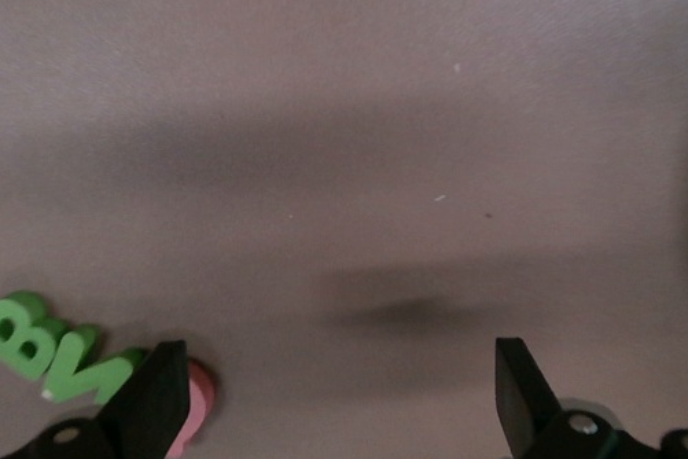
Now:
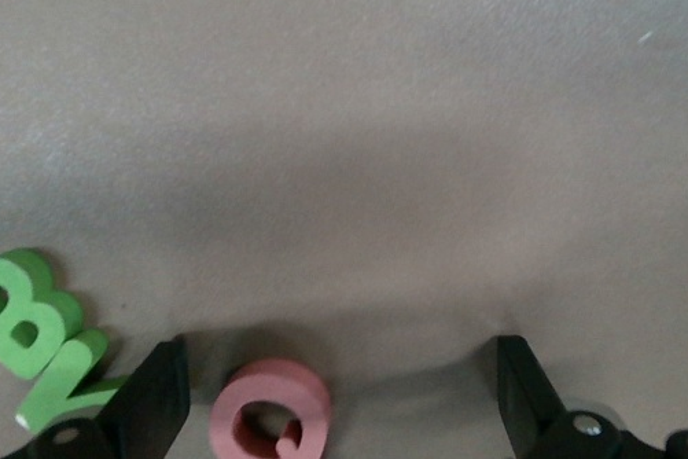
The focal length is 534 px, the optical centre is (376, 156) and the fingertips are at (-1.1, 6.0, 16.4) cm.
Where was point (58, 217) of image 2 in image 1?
[50, 271]
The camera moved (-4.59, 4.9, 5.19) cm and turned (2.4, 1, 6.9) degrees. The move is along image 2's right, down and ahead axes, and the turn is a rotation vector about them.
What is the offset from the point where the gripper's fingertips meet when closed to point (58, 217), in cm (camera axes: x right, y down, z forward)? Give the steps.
In image 1: (50, 271)
Lens distortion: small
Corrected for the turn = (50, 271) rotated by (-2.4, -1, -6.9) degrees = (51, 336)
Disparity in y = 336 - 217 = 119 px
Pixels from centre = 336 - 156 = 180 px
Depth = (focal length * move down - pixels from centre * move ahead) / disparity = (534 * 4.9 - 180 * 5.19) / 119 = (2616.6 - 934.2) / 119 = 1682.4 / 119 = 14.1 cm
Right of the camera ~ -8.5 cm
Down from the camera ~ 1.7 cm
Offset = (right, down, depth) - fingertips = (-8.5, 1.7, 14.1) - (-1.1, 6.0, 16.4) = (-7.4, -4.3, -2.3) cm
Would the fingertips close on that exact spot? no
